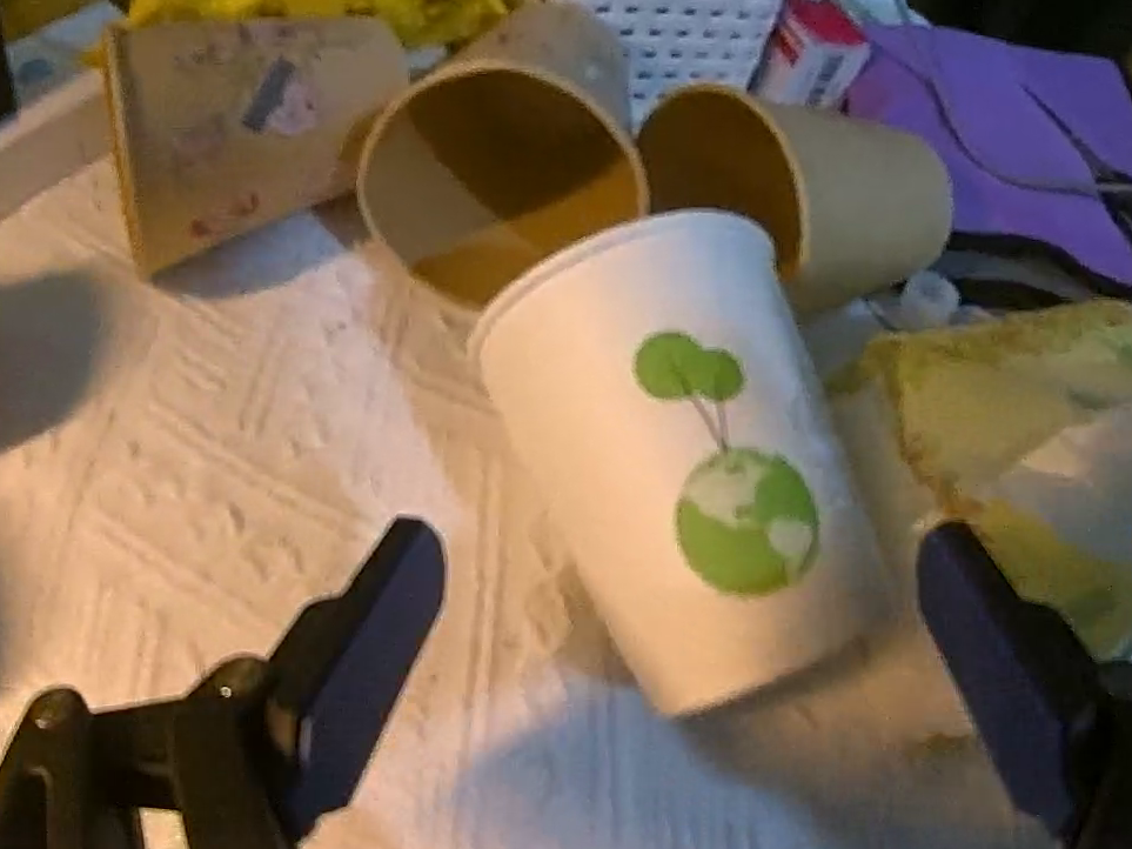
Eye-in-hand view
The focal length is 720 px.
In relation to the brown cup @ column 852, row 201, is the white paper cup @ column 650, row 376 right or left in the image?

left

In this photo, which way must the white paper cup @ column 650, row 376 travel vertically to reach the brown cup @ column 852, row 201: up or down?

up

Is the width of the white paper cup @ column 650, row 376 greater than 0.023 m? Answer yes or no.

yes

